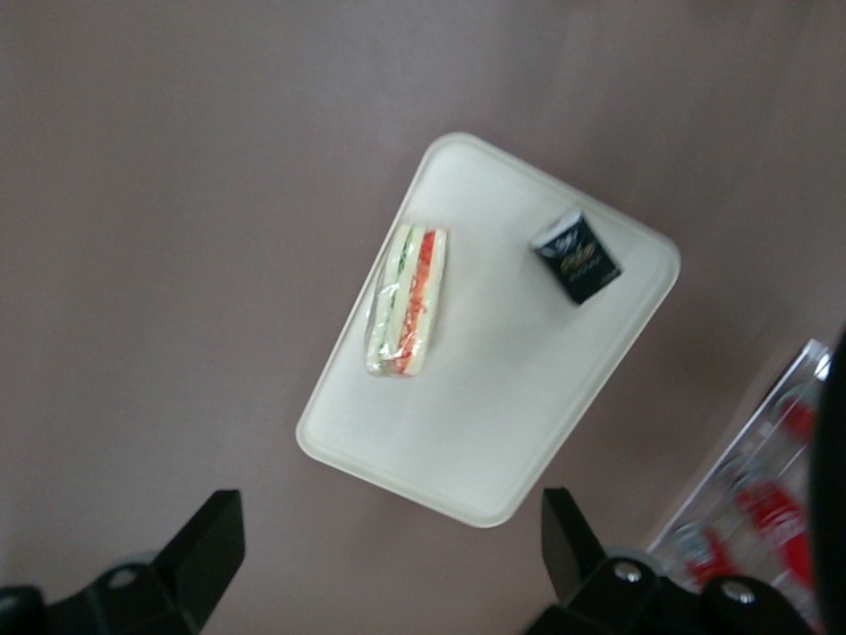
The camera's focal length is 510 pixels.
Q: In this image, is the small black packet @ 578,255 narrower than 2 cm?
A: no
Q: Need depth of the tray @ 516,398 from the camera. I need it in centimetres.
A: approx. 54.0 cm
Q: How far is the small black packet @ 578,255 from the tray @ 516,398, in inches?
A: approx. 6.7 in
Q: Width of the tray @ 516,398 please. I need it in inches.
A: approx. 10.5 in
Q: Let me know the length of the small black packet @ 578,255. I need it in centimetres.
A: approx. 7.2 cm
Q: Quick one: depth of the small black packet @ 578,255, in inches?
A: approx. 17.9 in
